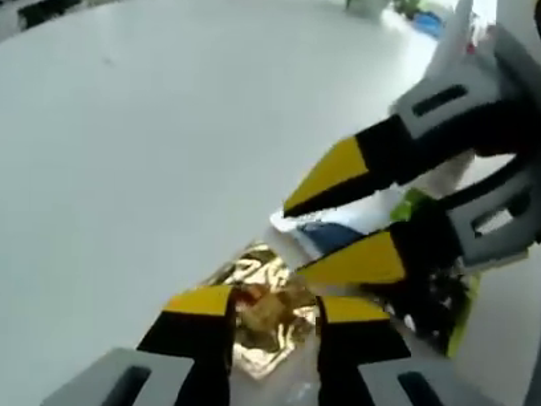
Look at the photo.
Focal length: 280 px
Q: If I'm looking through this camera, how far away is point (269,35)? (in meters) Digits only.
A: 0.466
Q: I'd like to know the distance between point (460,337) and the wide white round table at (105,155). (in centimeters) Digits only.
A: 31.1
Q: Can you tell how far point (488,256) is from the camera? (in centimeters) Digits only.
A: 7.6
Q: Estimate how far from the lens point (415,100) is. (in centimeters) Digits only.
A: 10.6
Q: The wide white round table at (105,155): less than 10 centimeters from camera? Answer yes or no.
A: no
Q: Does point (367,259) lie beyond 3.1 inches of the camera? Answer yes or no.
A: yes
